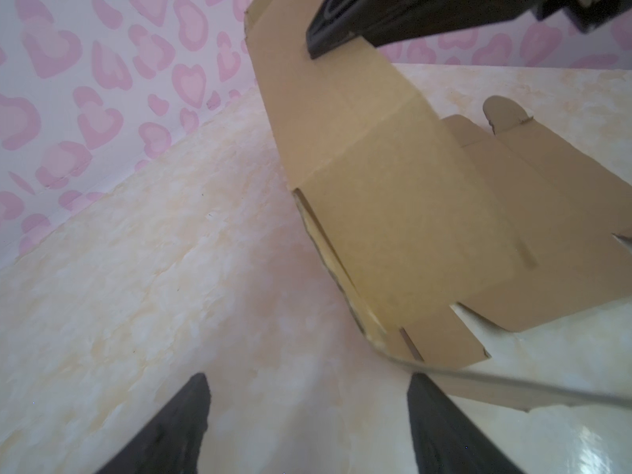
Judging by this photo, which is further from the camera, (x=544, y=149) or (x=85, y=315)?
(x=544, y=149)

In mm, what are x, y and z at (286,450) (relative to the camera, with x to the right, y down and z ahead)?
(-19, 130, 173)

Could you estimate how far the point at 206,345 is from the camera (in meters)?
0.227

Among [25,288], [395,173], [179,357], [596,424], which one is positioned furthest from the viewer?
[25,288]

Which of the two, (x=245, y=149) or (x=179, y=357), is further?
(x=245, y=149)

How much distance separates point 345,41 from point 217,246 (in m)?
0.242

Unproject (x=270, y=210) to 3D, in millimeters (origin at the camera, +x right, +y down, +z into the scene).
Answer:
(-56, -30, 323)

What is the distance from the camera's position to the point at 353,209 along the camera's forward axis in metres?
0.087

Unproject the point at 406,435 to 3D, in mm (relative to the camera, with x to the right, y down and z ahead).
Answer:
(57, 116, 168)

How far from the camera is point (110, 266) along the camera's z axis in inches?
12.09

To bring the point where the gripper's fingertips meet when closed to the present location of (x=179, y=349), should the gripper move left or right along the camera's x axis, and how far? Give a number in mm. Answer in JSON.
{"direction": "left", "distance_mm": 117}

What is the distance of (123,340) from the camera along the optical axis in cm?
24.3

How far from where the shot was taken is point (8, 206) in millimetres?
351

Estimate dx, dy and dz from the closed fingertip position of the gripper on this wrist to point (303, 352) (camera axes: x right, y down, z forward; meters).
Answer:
(-0.008, 0.036, 0.115)

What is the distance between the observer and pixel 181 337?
0.235m

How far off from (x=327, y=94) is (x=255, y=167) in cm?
30.4

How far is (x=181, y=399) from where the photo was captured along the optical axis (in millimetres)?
78

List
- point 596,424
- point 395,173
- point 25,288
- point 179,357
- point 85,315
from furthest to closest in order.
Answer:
point 25,288, point 85,315, point 179,357, point 596,424, point 395,173

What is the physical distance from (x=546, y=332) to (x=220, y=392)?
0.241m

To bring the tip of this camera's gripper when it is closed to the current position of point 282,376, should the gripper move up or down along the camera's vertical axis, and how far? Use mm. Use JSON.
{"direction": "down", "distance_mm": 49}

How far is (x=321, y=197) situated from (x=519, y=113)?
0.405 m

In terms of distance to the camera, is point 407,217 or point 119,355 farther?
point 119,355

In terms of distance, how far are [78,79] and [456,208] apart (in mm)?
528

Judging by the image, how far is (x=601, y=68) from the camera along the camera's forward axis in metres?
0.427

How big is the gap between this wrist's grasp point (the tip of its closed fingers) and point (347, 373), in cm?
11.2

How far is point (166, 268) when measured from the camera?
0.290m

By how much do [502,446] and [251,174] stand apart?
357 mm
